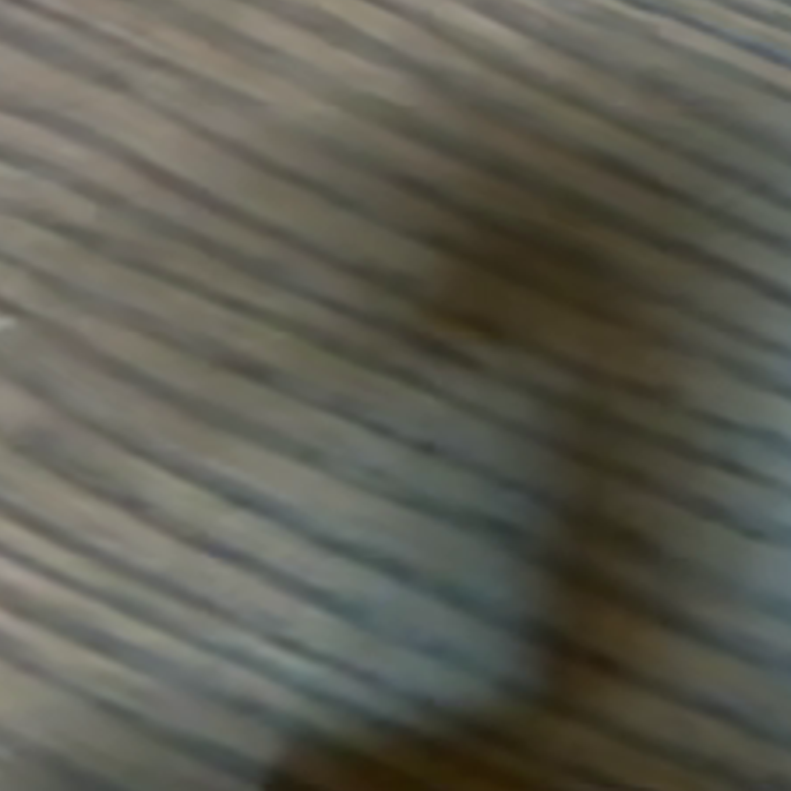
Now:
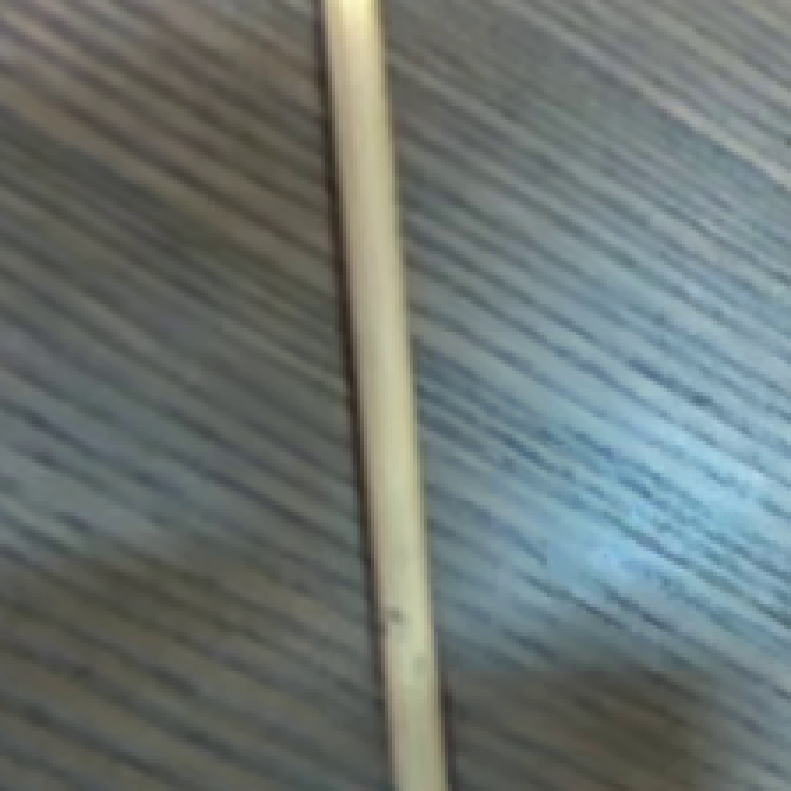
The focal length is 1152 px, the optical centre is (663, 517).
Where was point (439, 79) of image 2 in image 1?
out of view
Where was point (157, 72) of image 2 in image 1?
out of view
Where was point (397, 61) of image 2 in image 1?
out of view
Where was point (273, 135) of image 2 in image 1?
out of view
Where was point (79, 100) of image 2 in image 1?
out of view
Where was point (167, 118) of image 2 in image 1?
out of view
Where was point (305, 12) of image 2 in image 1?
out of view
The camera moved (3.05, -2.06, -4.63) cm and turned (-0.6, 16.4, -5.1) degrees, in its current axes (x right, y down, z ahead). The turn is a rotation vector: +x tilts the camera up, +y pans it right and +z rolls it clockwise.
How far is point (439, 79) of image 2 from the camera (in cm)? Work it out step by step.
Match in image 1: out of view, so can't triangulate
Estimated depth ≈ 14.3 cm
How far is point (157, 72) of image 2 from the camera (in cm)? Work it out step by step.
Match in image 1: out of view, so can't triangulate
Estimated depth ≈ 13.5 cm
